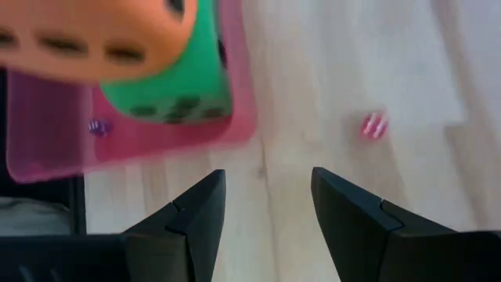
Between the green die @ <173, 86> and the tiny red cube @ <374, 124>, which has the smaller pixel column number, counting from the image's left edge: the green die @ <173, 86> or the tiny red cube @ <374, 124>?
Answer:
the green die
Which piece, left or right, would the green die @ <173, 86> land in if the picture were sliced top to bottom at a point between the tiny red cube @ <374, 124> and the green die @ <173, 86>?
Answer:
left
